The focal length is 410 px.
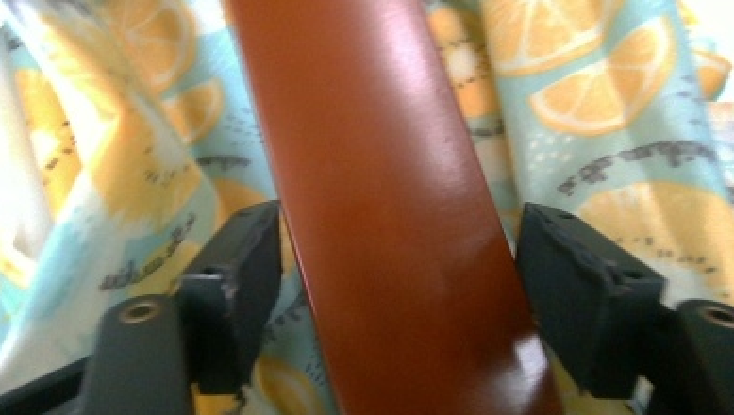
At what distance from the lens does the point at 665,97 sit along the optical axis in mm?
92

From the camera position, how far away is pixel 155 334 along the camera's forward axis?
0.06 metres

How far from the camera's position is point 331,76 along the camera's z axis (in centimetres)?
9.4

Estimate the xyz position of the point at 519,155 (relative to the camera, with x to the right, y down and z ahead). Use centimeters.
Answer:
(4.2, -1.4, 11.4)

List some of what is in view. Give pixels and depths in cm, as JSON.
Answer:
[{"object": "brown box", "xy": [389, 204], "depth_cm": 9.1}, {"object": "fruit-print cloth bag", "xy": [608, 129], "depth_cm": 10.0}]

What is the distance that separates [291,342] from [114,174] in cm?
8.5

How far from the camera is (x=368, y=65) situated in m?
0.10

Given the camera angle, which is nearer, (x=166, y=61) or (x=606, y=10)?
(x=606, y=10)

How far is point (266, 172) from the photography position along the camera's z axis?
0.471 feet

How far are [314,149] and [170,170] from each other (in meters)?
0.03

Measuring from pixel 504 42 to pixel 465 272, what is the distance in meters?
0.07

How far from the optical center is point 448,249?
3.57 inches

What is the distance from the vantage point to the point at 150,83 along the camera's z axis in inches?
5.61

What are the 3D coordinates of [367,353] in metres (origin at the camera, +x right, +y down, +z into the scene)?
(0.000, 0.031, 0.086)

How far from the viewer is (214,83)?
0.15m

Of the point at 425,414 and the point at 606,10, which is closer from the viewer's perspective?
the point at 425,414
